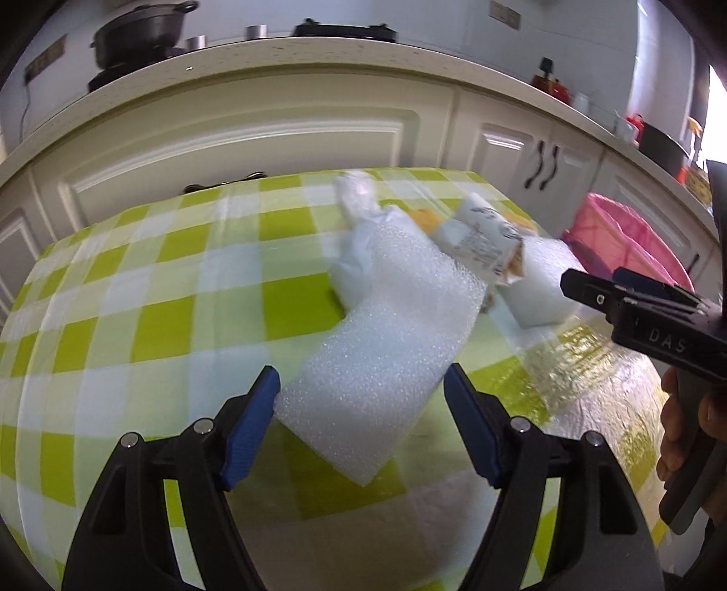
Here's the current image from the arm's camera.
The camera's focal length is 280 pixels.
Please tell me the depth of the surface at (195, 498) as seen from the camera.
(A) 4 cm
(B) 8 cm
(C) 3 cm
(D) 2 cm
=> A
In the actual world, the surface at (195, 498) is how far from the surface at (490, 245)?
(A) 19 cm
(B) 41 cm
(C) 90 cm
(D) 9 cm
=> A
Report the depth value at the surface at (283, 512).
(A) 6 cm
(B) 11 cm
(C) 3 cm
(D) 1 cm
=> B
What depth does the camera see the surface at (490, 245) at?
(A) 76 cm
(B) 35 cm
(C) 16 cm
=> C
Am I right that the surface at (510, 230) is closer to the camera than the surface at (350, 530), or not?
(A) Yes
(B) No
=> B
